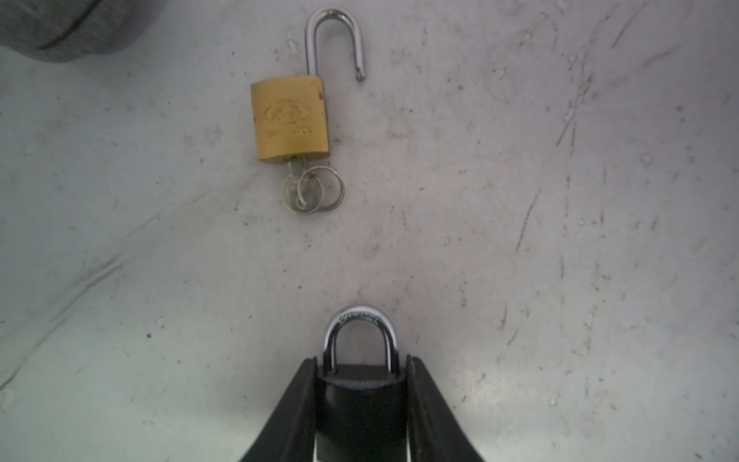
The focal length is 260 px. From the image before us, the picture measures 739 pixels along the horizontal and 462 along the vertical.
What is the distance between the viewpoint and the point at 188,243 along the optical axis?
0.331 feet

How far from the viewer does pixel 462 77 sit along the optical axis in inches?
3.60

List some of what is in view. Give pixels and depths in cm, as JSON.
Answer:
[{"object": "brass padlock", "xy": [290, 118], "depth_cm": 8.6}, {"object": "black padlock", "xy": [360, 399], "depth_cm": 7.9}, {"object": "closed silver shackle", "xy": [362, 320], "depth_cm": 9.7}]

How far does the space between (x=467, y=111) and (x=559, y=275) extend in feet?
0.207

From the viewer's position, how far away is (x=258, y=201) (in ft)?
0.323

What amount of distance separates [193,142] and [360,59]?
6.9cm

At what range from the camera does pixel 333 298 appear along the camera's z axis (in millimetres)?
99

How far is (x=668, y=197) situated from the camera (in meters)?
0.089

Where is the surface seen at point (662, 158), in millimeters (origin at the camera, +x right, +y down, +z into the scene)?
(102, -22, 88)

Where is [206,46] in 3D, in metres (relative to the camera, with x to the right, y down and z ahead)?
(-0.058, -0.063, 0.097)

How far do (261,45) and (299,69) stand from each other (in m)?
0.016

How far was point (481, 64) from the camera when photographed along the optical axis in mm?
91

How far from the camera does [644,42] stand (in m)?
0.087

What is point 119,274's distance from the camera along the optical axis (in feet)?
0.340

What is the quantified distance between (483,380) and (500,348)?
0.043 feet
